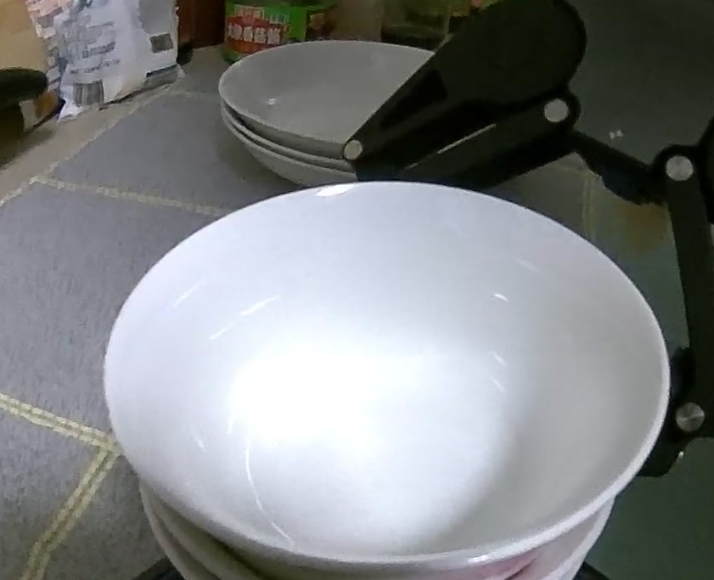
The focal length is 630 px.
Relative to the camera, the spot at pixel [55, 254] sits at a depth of 0.29 m.
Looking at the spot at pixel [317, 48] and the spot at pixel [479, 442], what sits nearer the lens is the spot at pixel [479, 442].
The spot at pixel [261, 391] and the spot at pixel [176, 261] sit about 0.04 m from each other.
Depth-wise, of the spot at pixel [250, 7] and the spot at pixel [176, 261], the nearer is the spot at pixel [176, 261].
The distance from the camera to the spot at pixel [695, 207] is 0.14 m.
